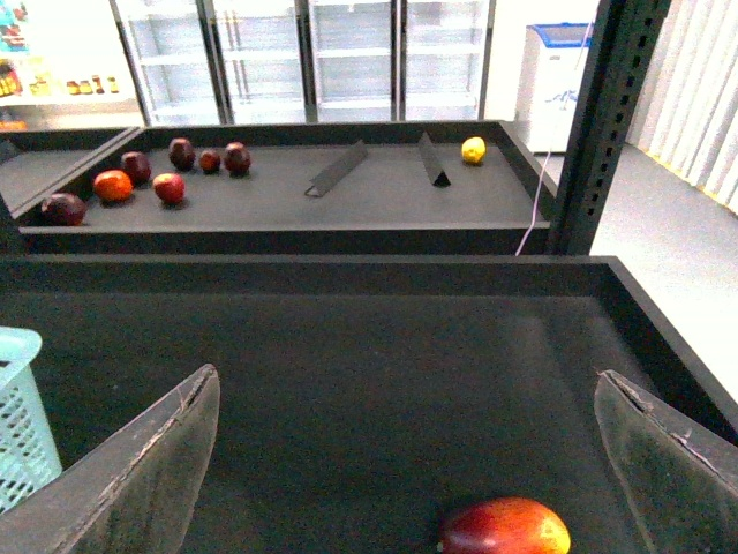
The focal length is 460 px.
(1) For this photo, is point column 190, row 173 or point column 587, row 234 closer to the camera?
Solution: point column 587, row 234
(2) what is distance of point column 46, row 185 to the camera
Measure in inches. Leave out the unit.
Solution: 39.1
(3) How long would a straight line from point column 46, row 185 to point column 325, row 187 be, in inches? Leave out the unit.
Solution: 24.1
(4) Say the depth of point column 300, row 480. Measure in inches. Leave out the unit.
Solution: 19.6
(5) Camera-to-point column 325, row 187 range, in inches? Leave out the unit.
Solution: 44.5
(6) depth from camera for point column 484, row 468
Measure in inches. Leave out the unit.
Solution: 19.8
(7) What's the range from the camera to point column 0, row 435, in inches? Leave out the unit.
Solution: 16.2
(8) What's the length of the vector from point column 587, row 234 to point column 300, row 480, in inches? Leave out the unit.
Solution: 23.2
